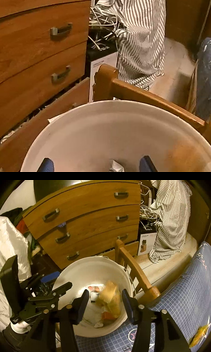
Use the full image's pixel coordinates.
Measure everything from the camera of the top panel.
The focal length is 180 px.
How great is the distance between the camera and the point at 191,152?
0.674 ft

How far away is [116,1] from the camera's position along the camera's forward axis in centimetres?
95.5

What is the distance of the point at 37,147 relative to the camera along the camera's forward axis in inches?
6.32

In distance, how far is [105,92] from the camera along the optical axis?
12.34 inches

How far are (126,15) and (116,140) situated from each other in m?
0.93

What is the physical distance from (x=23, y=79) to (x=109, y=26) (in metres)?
0.53

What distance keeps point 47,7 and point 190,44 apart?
7.692 ft

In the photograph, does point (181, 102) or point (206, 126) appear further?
point (181, 102)

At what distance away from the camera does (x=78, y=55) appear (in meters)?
0.71

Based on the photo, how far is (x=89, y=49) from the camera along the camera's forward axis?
0.78 m

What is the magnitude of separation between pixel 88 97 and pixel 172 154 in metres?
0.67

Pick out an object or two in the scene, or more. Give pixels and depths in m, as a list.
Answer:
- striped shirt [137,1]: 1.036 m
- white bucket [195,135]: 0.203 m

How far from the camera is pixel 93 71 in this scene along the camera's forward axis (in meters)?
0.83

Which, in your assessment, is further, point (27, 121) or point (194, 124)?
point (27, 121)

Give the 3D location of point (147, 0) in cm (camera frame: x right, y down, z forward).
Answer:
(28.5, -59.0, 106.4)

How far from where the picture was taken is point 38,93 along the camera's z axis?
57.2 centimetres

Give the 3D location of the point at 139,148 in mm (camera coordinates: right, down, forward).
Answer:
(56, 99, 265)

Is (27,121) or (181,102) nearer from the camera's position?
(27,121)
